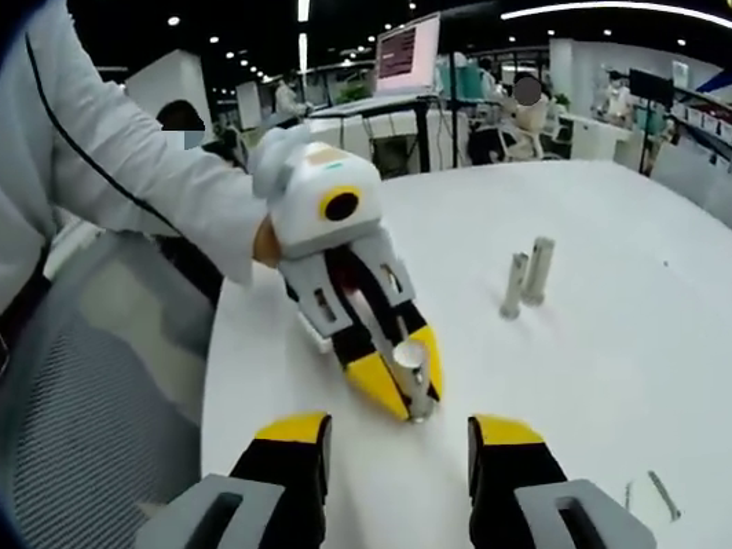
[request] As seen in the photo, which lies farther from the camera: the point at (x=490, y=438) or the point at (x=428, y=472)?
[A] the point at (x=428, y=472)
[B] the point at (x=490, y=438)
[reply] [A] the point at (x=428, y=472)
[request] For the point at (x=457, y=204) and the point at (x=198, y=295), whose distance to the camera is larger?
[A] the point at (x=198, y=295)
[B] the point at (x=457, y=204)
[reply] [B] the point at (x=457, y=204)
[request] Report the point-to-point distance between the point at (x=490, y=438) and the point at (x=284, y=401).
[A] 92 mm
[B] 167 mm
[reply] [B] 167 mm
[request] What is the depth value of the point at (x=347, y=343)?
[A] 60 mm
[B] 174 mm
[C] 102 mm
[reply] [B] 174 mm
[request] Which is closer to where the photo was taken from, the point at (x=474, y=222) or the point at (x=284, y=401)?
[A] the point at (x=474, y=222)
[B] the point at (x=284, y=401)
[reply] [B] the point at (x=284, y=401)
[request] Quick check: how far is the point at (x=347, y=343) from the point at (x=474, y=222)?
[A] 1445 mm
[B] 302 mm
[C] 138 mm
[D] 660 mm
[reply] [B] 302 mm
[request] need distance the point at (x=428, y=472) to the point at (x=457, y=204)
[A] 406 mm
[B] 220 mm
[reply] [A] 406 mm
